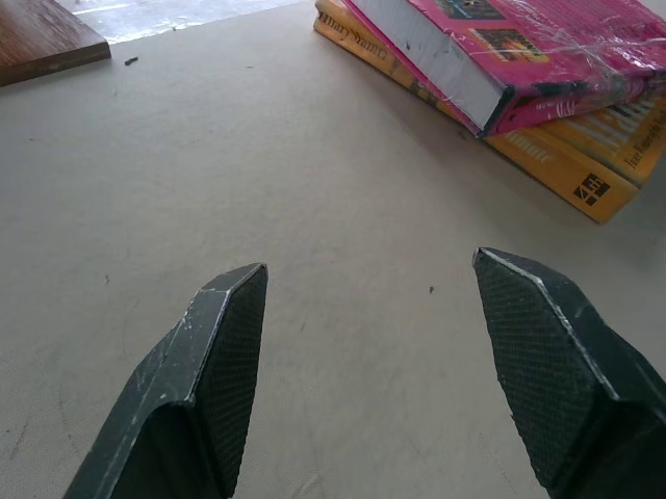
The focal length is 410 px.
In this photo, of the spot at <337, 442> and the spot at <406, 267>, the one closer to the camera is the spot at <337, 442>.
Seen from the camera, the spot at <107, 217> lies at a depth of 17.1cm.
The z-distance from the camera to the spot at <22, 400> is 12.5cm.
Seen from the camera, the spot at <543, 141> lies further off than the spot at <584, 300> by about 16.3cm.
The distance between the lens and the spot at <383, 152> is 23.8cm.
The 3D distance between the spot at <107, 217> and the spot at <22, 400> comes to 7.6cm.
